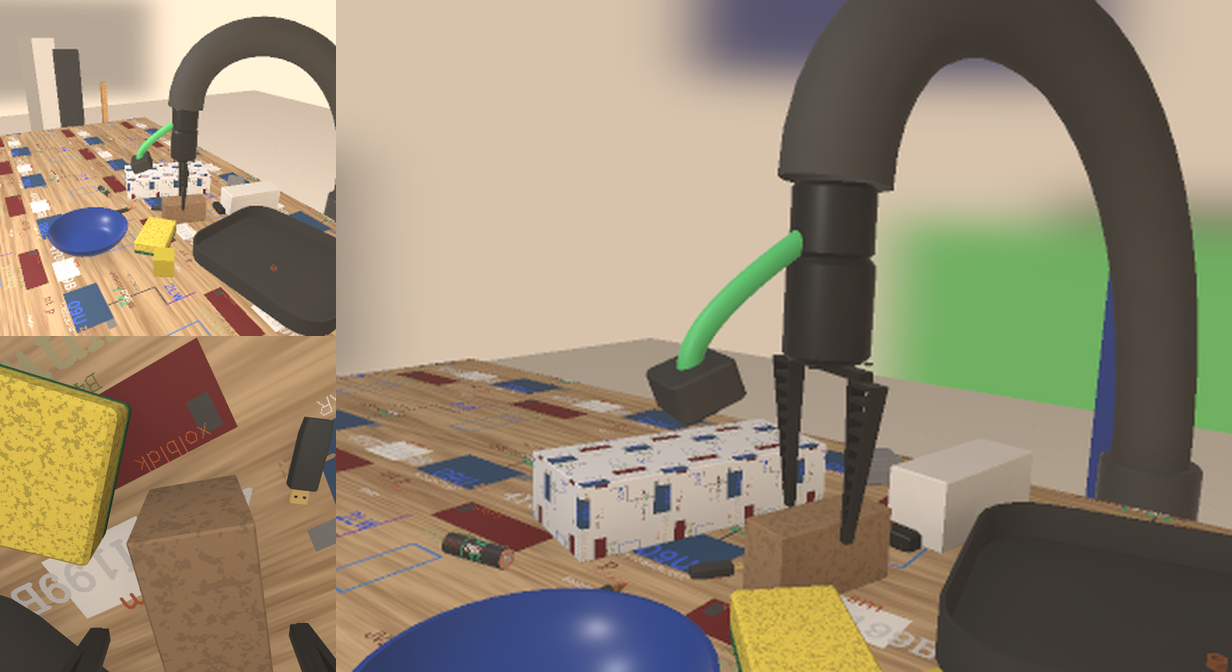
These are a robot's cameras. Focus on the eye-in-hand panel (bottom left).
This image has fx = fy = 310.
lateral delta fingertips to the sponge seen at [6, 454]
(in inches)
2.4 inches left.

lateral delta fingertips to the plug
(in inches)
1.7 inches right.

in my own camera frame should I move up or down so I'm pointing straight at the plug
Up.

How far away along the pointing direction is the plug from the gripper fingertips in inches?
1.5 inches.

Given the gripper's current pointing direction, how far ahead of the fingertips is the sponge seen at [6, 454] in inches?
0.8 inches.

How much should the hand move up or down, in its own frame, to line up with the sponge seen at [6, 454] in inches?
2.2 inches up.

